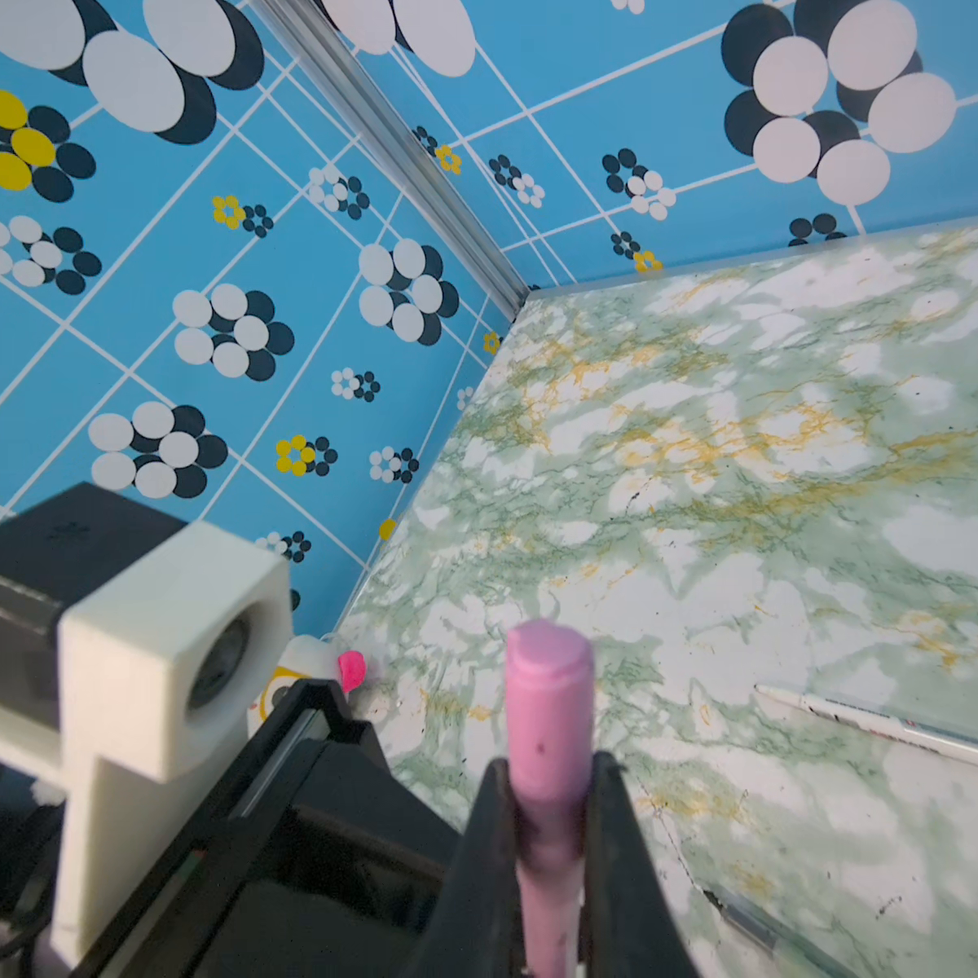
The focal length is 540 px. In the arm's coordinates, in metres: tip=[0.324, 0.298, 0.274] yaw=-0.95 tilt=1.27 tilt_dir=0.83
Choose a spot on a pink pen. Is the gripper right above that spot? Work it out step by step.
Pink pen: at (546, 649)
Going straight down, the gripper lands at: (844, 933)
Gap right in the image ≈ 0.018 m (measured in the arm's xy plane; from this camera angle, the point appears left of the landing spot)
Gap up in the image ≈ 0.010 m
Image right, in the arm's axes = (cos(yaw), sin(yaw)) = (cos(-0.95), sin(-0.95)) = (0.582, -0.813)
Image up, in the arm's axes = (-sin(yaw), cos(yaw)) = (0.813, 0.582)
Move = gap right · image right + gap up · image up = 0.018 · (0.582, -0.813) + 0.010 · (0.813, 0.582) = (0.019, -0.009) m
Target = tip + move = (0.324, 0.298) + (0.019, -0.009) = (0.343, 0.289) m
Distance to move = √(0.019² + (-0.009)²) = 0.021 m
Lined up (within 0.02 m)? 0.021 ≥ 0.02, so no
